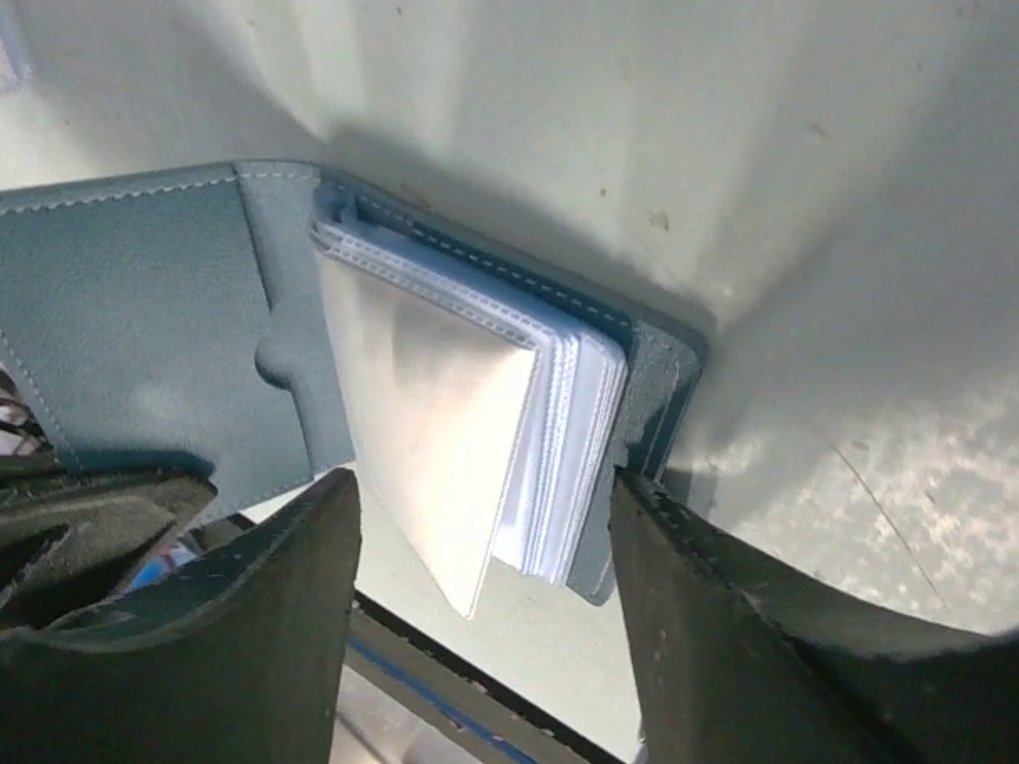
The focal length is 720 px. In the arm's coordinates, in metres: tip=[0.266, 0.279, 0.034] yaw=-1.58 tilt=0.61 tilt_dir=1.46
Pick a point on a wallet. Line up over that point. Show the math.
Wallet: pixel (138, 282)
Where the gripper would land: (497, 466)
Error right in the picture: about -0.082 m
Error up in the picture: about 0.024 m
Picture right, in the arm's axes = (cos(yaw), sin(yaw)) = (cos(-1.58), sin(-1.58)) = (-0.009, -1.000)
Picture up, in the arm's axes = (-sin(yaw), cos(yaw)) = (1.000, -0.009)
Move = error right * picture right + error up * picture up = -0.082 * (-0.009, -1.000) + 0.024 * (1.000, -0.009) = (0.025, 0.082) m
New position = tip + move = (0.266, 0.279) + (0.025, 0.082) = (0.291, 0.361) m
Distance to move = sqrt(0.025^2 + 0.082^2) = 0.086 m
Lined up before moving (within 0.02 m)? 0.086 >= 0.02, so no
